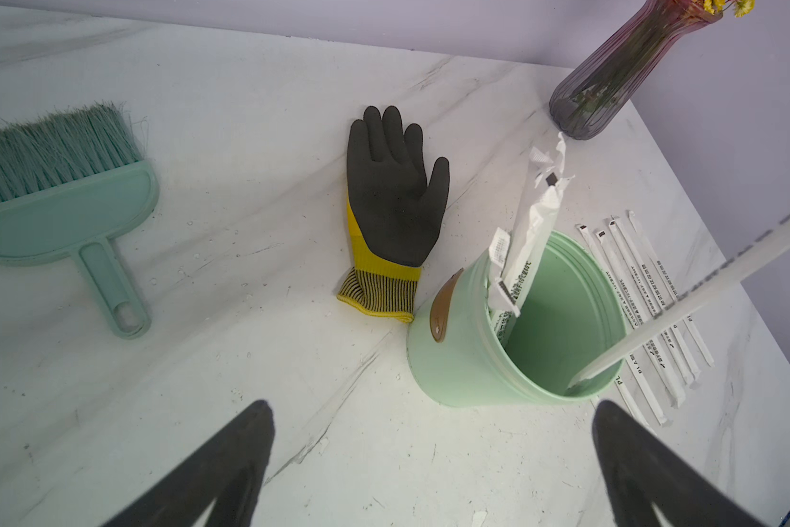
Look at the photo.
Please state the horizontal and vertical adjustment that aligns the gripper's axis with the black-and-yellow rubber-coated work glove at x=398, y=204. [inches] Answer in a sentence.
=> The in-plane displacement from the gripper axis to the black-and-yellow rubber-coated work glove at x=398, y=204 amounts to 1.6 in left and 1.6 in down.
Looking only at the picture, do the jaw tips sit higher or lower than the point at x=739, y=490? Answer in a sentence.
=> In the picture, the jaw tips appear higher than the point at x=739, y=490.
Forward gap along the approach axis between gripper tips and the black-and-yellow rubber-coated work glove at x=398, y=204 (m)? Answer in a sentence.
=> Moving straight along its axis, the tool tip reaches the level of the black-and-yellow rubber-coated work glove at x=398, y=204 after 0.266 m.
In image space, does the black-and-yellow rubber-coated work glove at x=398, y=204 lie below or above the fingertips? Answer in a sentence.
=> In the photo, the black-and-yellow rubber-coated work glove at x=398, y=204 is above the fingertips.
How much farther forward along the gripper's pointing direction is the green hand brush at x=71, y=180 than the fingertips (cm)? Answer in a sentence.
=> Counting only the direction the gripper points, the green hand brush at x=71, y=180 is ahead of the jaw tips by 18.7 cm.
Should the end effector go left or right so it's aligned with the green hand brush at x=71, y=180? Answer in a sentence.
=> In the photo, the green hand brush at x=71, y=180 is found to the left of the gripper.
